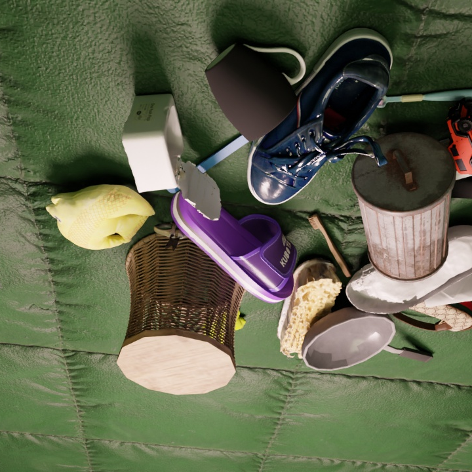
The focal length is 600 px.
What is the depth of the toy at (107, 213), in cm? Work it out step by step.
Opposite edges: (58, 229), (152, 206)
Actual size across the view ~ 15.1 cm
Size in pixels = sqrt((152 - 58)**2 + (229 - 206)**2) = 97 px
Depth = focal length * actual size / size in pixels = 600 * 15.1 / 97 = 93.4 cm
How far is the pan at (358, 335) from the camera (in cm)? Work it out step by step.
Opposite edges: (309, 367), (429, 355)
Actual size across the view ~ 23.4 cm
Size in pixels = sqrt((429 - 309)**2 + (367 - 355)**2) = 121 px
Depth = focal length * actual size / size in pixels = 600 * 23.4 / 121 = 116.0 cm
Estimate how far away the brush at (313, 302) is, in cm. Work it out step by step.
Opposite edges: (327, 261), (284, 355)
Actual size across the view ~ 19.2 cm
Size in pixels = sqrt((327 - 284)**2 + (355 - 261)**2) = 103 px
Depth = focal length * actual size / size in pixels = 600 * 19.2 / 103 = 111.8 cm
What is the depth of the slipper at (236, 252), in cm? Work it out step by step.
Opposite edges: (177, 193), (289, 295)
Actual size across the view ~ 23.8 cm
Size in pixels = sqrt((289 - 177)**2 + (295 - 193)**2) = 151 px
Depth = focal length * actual size / size in pixels = 600 * 23.8 / 151 = 94.6 cm
